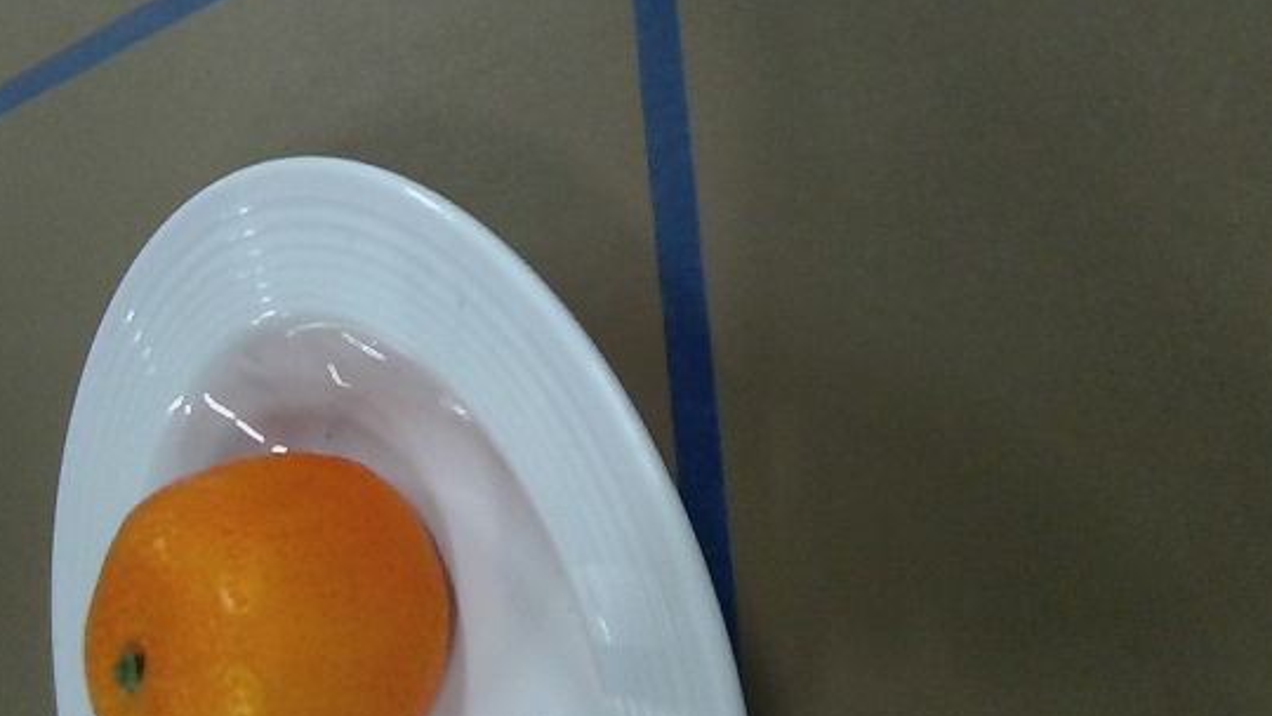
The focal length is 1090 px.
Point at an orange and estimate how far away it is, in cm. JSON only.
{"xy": [272, 618], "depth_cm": 18.5}
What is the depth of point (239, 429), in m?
0.231
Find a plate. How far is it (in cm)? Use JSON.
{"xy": [319, 305], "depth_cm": 20.1}
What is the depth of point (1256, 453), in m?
0.151
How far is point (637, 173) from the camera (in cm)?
21.2
